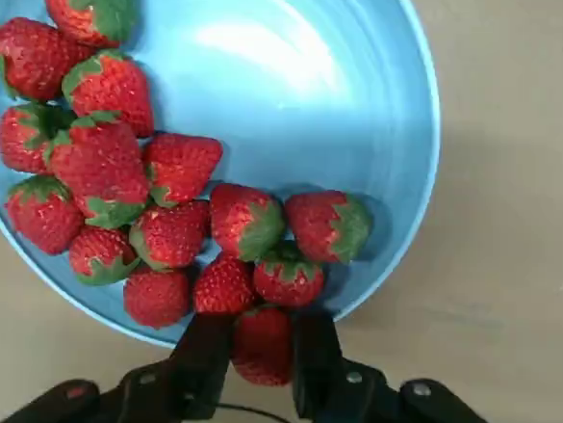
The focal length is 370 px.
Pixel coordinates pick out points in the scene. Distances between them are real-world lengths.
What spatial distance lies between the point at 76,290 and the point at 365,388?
0.151 metres

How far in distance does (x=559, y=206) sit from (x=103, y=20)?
20.8 cm

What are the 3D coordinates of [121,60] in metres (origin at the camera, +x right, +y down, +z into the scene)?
(-0.061, -0.058, 0.143)

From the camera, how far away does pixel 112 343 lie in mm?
221

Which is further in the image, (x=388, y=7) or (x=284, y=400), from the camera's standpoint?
(x=284, y=400)

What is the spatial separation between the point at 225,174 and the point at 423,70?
0.094 metres

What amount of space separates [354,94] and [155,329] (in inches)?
5.55

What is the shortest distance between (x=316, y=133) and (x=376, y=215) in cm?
4.5

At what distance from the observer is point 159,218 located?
16.2cm

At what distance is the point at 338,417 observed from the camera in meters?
0.083

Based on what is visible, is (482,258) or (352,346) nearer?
(482,258)

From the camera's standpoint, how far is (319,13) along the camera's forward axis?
14.7 cm

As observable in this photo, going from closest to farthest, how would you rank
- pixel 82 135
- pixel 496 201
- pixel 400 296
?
1. pixel 82 135
2. pixel 496 201
3. pixel 400 296

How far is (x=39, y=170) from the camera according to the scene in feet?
0.522

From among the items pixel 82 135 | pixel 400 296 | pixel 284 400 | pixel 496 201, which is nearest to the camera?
pixel 82 135

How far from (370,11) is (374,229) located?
0.287ft

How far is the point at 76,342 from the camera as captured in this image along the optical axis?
0.223m

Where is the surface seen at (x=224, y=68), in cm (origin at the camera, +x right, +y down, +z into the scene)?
(-2.4, -6.1, 16.1)

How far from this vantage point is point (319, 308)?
172mm

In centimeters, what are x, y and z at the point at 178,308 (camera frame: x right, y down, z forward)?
(-4.8, 4.5, 17.2)

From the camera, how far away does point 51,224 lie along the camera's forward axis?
16.4 cm

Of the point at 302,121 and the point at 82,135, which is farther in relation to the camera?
the point at 302,121

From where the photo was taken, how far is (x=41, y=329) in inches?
8.76
